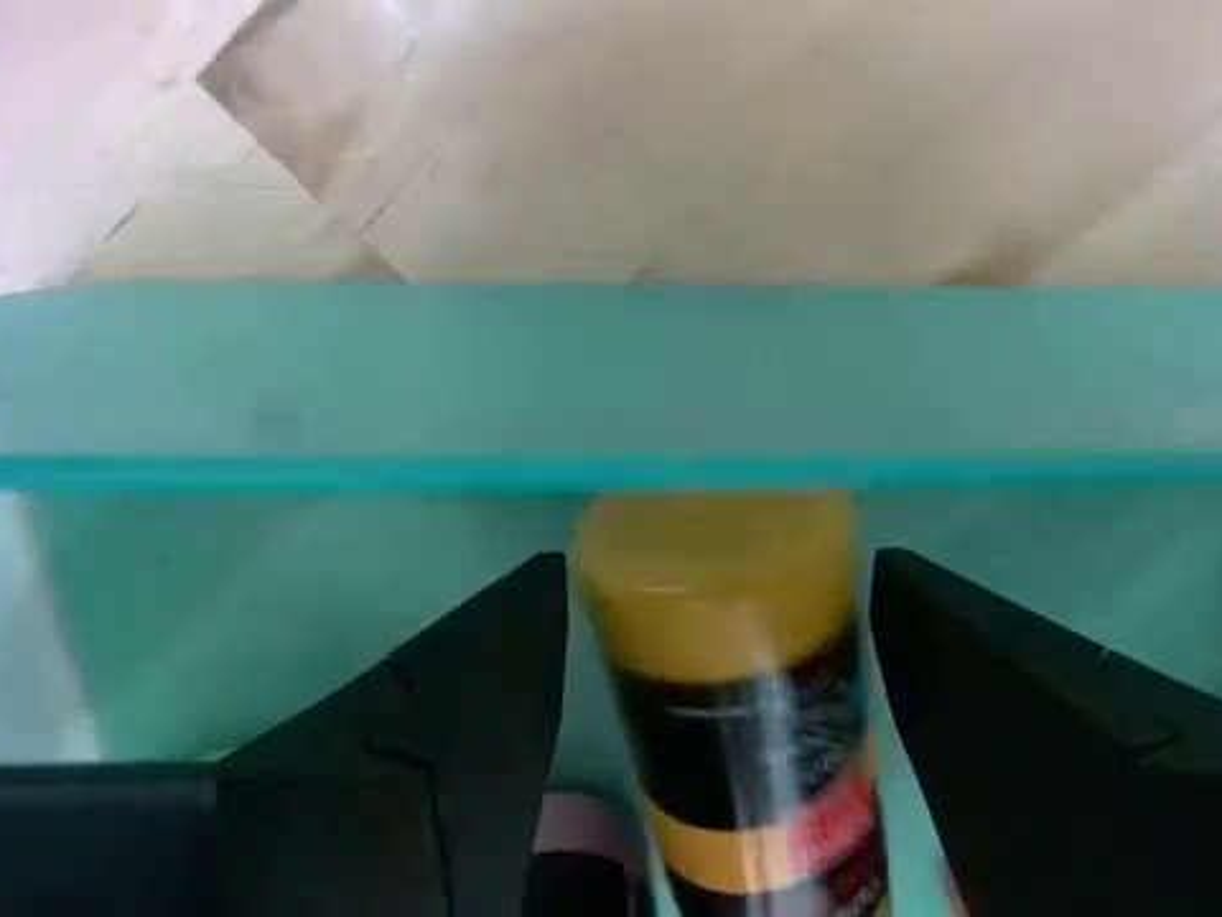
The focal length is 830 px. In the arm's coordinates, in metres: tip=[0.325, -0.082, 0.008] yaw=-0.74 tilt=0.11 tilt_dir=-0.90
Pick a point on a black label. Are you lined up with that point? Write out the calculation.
Black label: at (729, 745)
Where the gripper would land: (740, 594)
Offset right in the picture: about -0.006 m
Offset up in the picture: about -0.003 m
Picture right, in the arm's axes = (cos(yaw), sin(yaw)) = (cos(-0.74), sin(-0.74)) = (0.738, -0.674)
Picture up, in the arm's axes = (-sin(yaw), cos(yaw)) = (0.674, 0.738)
Move = offset right * picture right + offset up * picture up = -0.006 * (0.738, -0.674) + (-0.003) * (0.674, 0.738) = (-0.006, 0.002) m
Target = tip + move = (0.325, -0.082) + (-0.006, 0.002) = (0.319, -0.080) m
Distance to move = sqrt((-0.006)^2 + 0.002^2) = 0.006 m
Lined up (within 0.02 m)? 0.006 < 0.02, so yes
